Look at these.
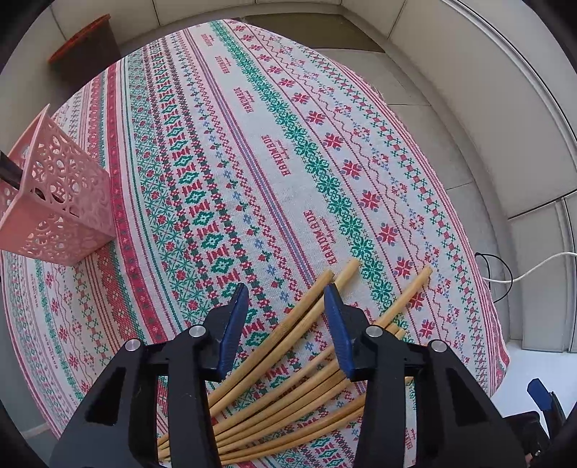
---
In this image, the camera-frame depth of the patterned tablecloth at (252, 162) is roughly 16.1 centimetres.
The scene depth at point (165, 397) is 11.7 centimetres.
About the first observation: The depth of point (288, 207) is 15.5 centimetres.
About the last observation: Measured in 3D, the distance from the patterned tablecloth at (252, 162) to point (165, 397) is 19.7 centimetres.
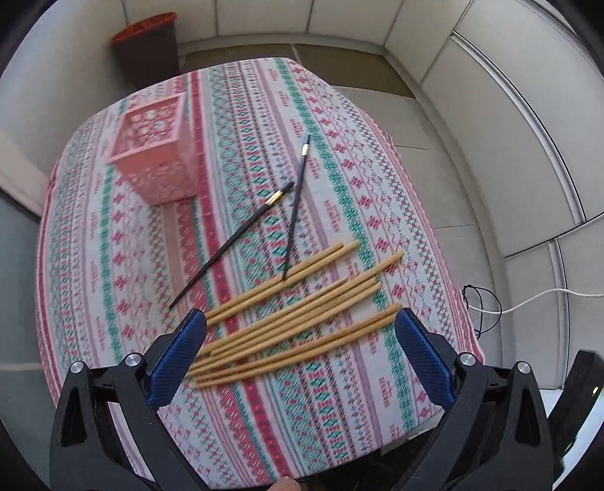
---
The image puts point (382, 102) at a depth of 74.2 centimetres.
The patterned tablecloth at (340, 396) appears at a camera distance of 21.0 centimetres.
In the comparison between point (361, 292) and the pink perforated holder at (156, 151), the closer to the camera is the pink perforated holder at (156, 151).
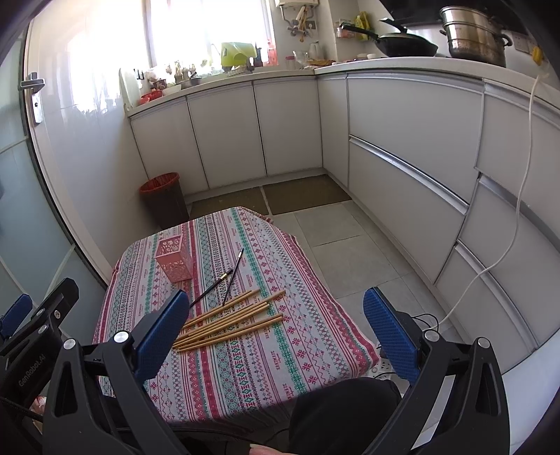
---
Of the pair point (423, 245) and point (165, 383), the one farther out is point (423, 245).
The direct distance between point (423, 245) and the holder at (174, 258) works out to 78.7 centimetres.
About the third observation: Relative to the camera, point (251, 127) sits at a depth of 122.6 centimetres.
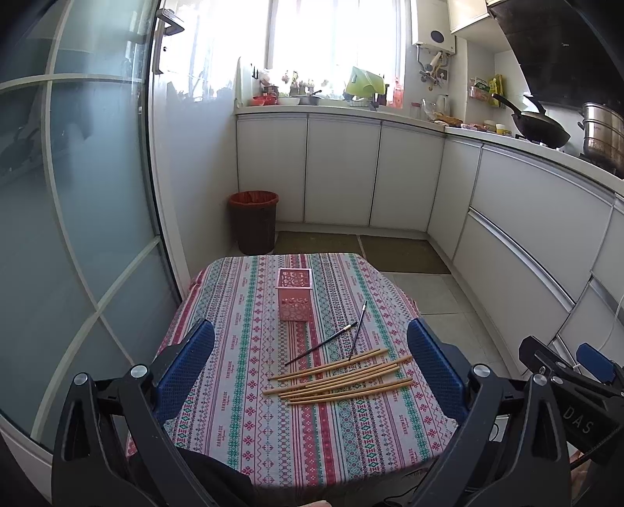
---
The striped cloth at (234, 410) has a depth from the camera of 34.2 centimetres.
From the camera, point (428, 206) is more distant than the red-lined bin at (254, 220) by 20.9 centimetres.
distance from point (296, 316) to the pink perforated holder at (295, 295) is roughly 6.5 centimetres
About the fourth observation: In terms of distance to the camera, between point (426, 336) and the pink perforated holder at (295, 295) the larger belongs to the pink perforated holder at (295, 295).
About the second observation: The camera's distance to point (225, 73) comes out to 30.9 centimetres.
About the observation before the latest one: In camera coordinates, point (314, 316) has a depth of 41.5 centimetres.
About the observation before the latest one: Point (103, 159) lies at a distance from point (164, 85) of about 107.0 centimetres.
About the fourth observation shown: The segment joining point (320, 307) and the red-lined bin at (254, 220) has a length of 72.2 centimetres.
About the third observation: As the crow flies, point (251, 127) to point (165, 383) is 132.2 centimetres.
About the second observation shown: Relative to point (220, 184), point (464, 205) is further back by 39.3 centimetres.
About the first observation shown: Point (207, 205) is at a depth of 15.1 centimetres.
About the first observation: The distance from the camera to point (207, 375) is 6.3 centimetres.
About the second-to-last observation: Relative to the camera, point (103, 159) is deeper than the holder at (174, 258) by 25.0 centimetres.
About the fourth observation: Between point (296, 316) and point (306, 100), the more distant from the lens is point (306, 100).
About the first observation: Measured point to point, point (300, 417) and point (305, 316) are 8.0 centimetres apart.
